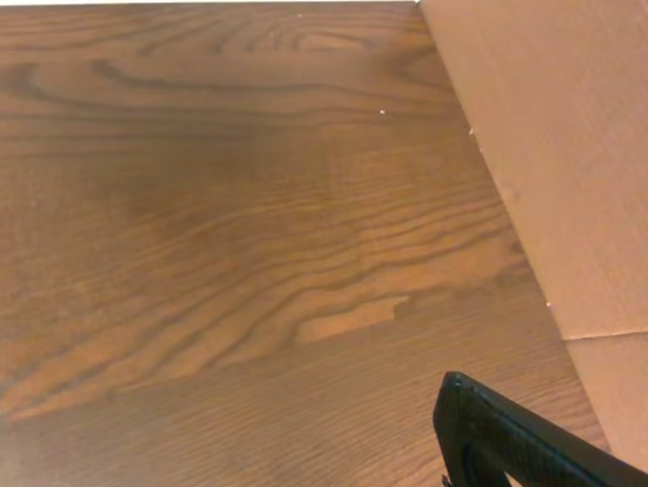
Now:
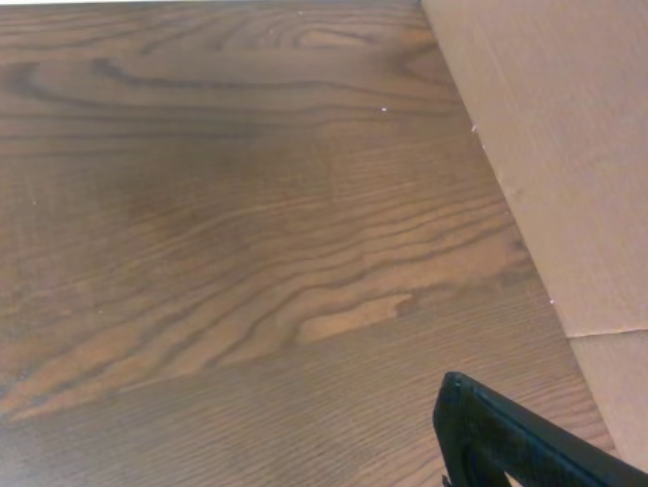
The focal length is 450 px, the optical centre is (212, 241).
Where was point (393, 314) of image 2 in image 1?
[390, 316]
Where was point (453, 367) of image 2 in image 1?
[451, 368]
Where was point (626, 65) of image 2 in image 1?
[622, 70]
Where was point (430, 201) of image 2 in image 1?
[428, 203]
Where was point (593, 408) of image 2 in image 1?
[589, 411]
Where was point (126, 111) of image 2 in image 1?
[125, 112]
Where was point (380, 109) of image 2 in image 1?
[378, 112]
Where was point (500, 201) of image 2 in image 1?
[498, 204]
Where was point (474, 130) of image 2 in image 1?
[472, 133]
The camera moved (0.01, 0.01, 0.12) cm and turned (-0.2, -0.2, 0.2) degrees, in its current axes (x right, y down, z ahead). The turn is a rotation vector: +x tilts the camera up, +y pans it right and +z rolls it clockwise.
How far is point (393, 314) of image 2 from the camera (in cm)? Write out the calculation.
In image 1: (390, 316)
Lens distortion: small
With the camera's turn undone = (390, 316) rotated by (0.2, 0.2, -0.2) degrees = (392, 314)
Shift in x = 392 − 393 = -1 px, too small to triangulate
Depth ≈ 40.4 cm
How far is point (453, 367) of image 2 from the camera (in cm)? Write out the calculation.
In image 1: (451, 368)
Lens distortion: small
With the camera's turn undone = (451, 368) rotated by (0.2, 0.2, -0.2) degrees = (453, 366)
Shift in y = 366 − 367 = -1 px, too small to triangulate
Depth ≈ 40.4 cm
